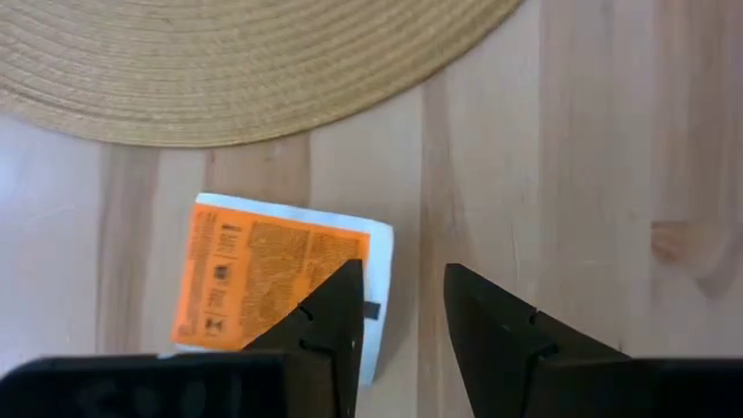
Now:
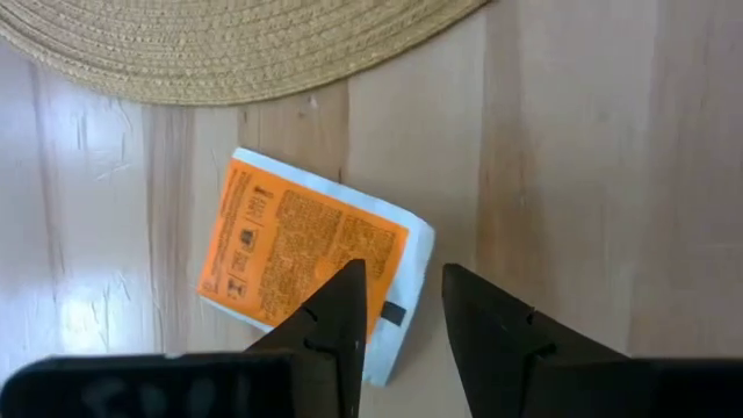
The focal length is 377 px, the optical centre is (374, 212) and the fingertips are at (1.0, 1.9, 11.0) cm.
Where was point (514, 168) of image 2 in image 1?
[447, 205]
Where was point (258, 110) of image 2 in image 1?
[225, 154]
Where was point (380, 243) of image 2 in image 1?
[347, 251]
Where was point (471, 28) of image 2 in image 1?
[412, 96]
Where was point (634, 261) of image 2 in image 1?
[537, 274]
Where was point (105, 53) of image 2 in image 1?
[64, 94]
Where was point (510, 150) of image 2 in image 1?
[443, 190]
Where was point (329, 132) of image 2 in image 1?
[293, 174]
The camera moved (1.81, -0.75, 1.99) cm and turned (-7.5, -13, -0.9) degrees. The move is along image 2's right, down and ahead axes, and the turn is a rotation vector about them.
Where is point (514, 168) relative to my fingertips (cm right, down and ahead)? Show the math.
In image 1: (447, 205)
Lens distortion: small
With the camera's turn undone = (447, 205) rotated by (7.5, 13, 0.9) degrees = (544, 155)
Parallax in x = 544 - 514 = 30 px
Pixels from centre = 544 - 374 = 170 px
Depth = (focal length · move right - pixels from centre · move ahead) / parallax = (377 · 1.81 - 170 · 1.99) / 30 = (682.37 - 338.3) / 30 = 344.07 / 30 = 11.5 cm
Right of the camera = (x - centre x) · depth / focal length = (514 - 374) · 11.5 / 377 = 4.3 cm
Down from the camera = (y - centre y) · depth / focal length = (168 - 212) · 11.5 / 377 = -1.3 cm
Offset = (right, down, depth) - fingertips = (4.3, -1.3, 11.5) - (1.0, 1.9, 11.0) = (3.3, -3.2, 0.5) cm
Is that point where the fingertips would close? no
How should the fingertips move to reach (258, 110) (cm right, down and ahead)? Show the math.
In image 1: (225, 154)
Lens distortion: small
With the camera's turn undone = (225, 154) rotated by (7.5, 13, 0.9) degrees = (316, 105)
Parallax in x = 316 - 258 = 58 px
Pixels from centre = 316 - 374 = -58 px
Depth = (focal length · move right - pixels from centre · move ahead) / parallax = (377 · 1.81 - (-58) · 1.99) / 58 = (682.37 - (-115.42)) / 58 = 797.79 / 58 = 13.8 cm
Right of the camera = (x - centre x) · depth / focal length = (258 - 374) · 13.8 / 377 = -4.2 cm
Down from the camera = (y - centre y) · depth / focal length = (110 - 212) · 13.8 / 377 = -3.7 cm
Offset = (right, down, depth) - fingertips = (-4.2, -3.7, 13.8) - (1.0, 1.9, 11.0) = (-5.2, -5.6, 2.8) cm
Is that point where the fingertips would close? no
